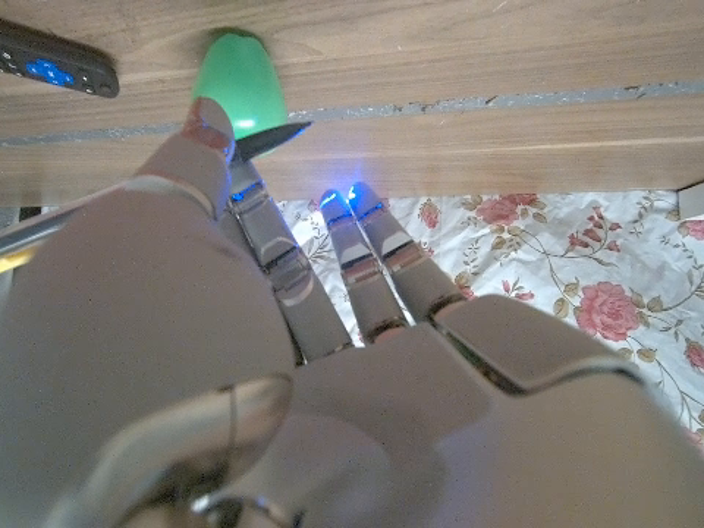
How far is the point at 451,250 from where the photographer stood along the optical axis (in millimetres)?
550

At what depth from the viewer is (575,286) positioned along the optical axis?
509 millimetres

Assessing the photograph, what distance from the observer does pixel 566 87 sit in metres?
0.297

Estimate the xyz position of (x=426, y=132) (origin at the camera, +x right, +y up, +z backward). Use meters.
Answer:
(0.078, 0.131, -0.368)

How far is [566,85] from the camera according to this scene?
11.61 inches

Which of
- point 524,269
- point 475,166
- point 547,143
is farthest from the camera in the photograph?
point 524,269

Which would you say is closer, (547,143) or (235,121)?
(235,121)

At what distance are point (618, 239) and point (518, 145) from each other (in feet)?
0.876

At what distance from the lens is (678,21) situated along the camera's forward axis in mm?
234

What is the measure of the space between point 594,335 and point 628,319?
0.051 meters

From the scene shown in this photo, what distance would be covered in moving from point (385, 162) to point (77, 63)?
0.325 metres

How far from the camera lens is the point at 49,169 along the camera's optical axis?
46.2 cm

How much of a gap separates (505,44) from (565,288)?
37.5 cm

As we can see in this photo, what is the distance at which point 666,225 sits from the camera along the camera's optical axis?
1.782 feet

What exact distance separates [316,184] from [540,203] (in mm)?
363

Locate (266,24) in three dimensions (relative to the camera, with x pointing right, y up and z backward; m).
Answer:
(-0.060, 0.152, -0.225)

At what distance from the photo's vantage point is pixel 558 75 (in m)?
0.283

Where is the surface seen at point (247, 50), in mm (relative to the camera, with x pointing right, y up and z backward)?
(-74, 136, -226)

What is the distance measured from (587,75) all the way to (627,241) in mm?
355

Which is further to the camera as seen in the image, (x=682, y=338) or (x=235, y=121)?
(x=682, y=338)

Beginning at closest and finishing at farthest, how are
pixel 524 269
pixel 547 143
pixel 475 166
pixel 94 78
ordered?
pixel 94 78
pixel 547 143
pixel 475 166
pixel 524 269

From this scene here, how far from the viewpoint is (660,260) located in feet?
1.735
